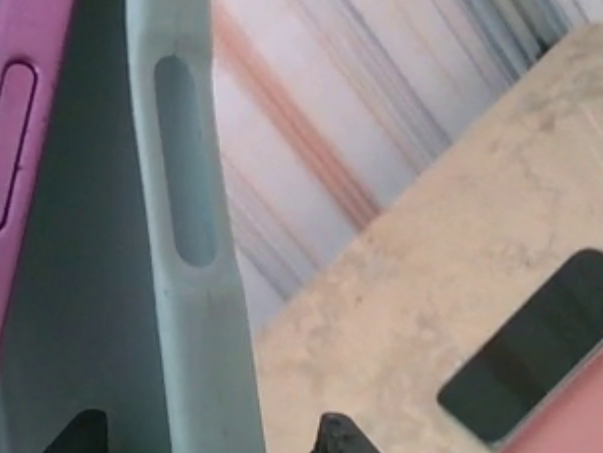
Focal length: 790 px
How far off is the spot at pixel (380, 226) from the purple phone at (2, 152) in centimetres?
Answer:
68 cm
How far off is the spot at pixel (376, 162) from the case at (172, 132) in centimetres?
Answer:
75 cm
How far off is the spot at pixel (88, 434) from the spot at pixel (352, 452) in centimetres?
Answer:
3 cm
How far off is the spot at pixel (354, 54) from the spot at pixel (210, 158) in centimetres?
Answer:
72 cm
